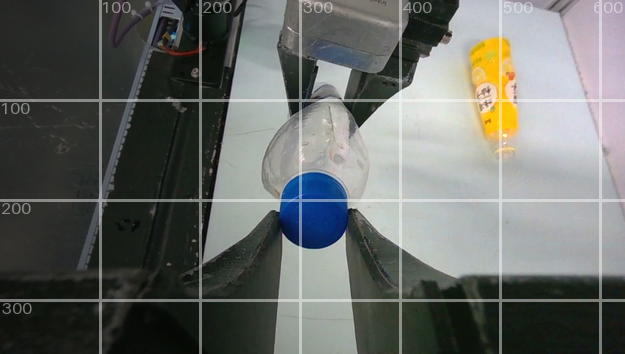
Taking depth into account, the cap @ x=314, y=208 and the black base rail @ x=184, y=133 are 36.5 centimetres apart.
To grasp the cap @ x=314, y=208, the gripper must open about 2.8 centimetres.
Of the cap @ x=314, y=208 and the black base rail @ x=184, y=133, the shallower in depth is the cap.
